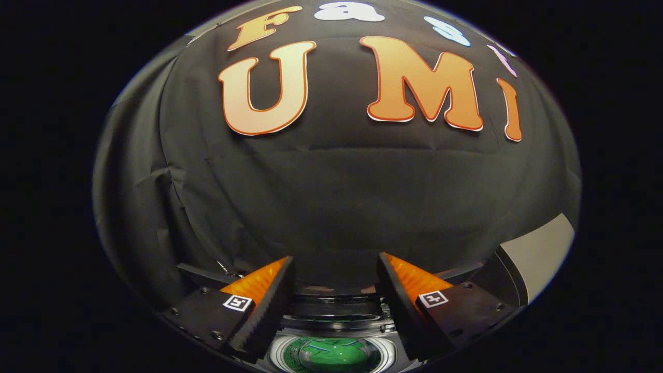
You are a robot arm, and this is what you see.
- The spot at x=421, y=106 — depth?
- 318 mm
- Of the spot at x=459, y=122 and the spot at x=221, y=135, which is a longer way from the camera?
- The spot at x=221, y=135
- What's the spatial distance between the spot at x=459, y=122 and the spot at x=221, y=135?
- 691 mm
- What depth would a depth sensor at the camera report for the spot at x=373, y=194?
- 437 mm
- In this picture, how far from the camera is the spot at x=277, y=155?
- 412 mm
